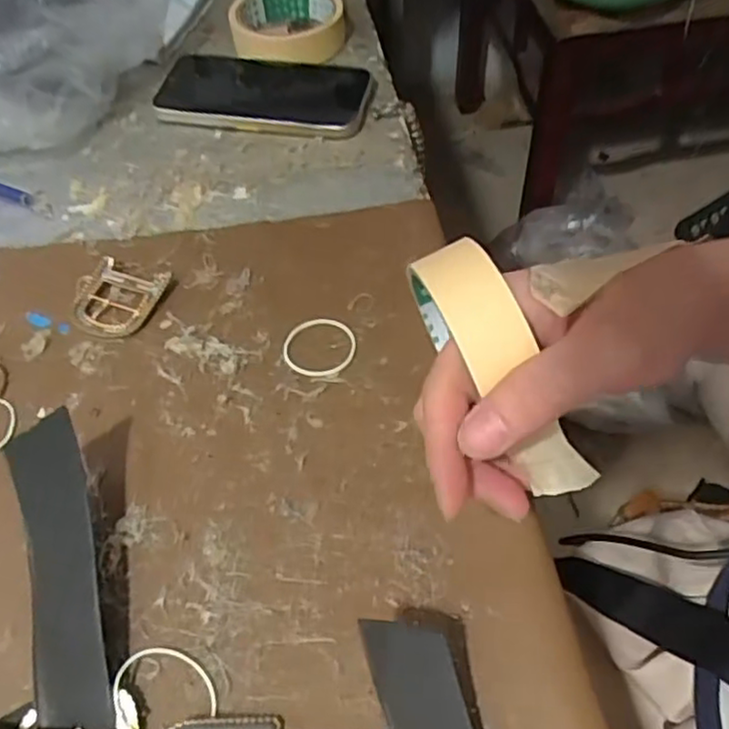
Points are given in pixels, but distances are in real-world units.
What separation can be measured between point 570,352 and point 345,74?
0.393 m

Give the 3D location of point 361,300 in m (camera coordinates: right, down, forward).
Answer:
(-0.002, -0.037, 0.403)

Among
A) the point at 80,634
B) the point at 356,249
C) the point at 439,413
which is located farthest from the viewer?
the point at 356,249

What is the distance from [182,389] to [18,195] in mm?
216

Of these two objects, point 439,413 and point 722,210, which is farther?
point 722,210

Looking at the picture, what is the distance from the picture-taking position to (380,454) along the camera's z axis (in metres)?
0.341

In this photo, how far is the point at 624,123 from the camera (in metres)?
1.253

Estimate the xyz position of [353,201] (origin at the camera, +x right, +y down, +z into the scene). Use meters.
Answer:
(-0.007, -0.107, 0.461)

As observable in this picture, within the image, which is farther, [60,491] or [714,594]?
[714,594]

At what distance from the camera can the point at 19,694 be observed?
10.93 inches

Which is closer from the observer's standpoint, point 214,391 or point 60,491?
point 60,491

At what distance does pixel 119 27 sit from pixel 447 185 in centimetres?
125.9

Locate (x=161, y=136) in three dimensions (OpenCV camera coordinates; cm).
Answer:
(-15.0, -16.7, 51.9)

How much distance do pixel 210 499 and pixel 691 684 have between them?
28.6 centimetres

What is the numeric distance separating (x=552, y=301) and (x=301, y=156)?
310 mm

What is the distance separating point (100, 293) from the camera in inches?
16.33

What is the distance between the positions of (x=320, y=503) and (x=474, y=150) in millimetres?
1509

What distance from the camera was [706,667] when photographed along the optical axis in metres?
0.344

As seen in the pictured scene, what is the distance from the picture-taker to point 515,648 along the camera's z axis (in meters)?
0.276

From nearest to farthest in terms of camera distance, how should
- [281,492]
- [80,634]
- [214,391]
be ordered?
1. [80,634]
2. [281,492]
3. [214,391]

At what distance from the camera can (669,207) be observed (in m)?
1.445

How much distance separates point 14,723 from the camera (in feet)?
0.876

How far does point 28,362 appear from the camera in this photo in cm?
39.0
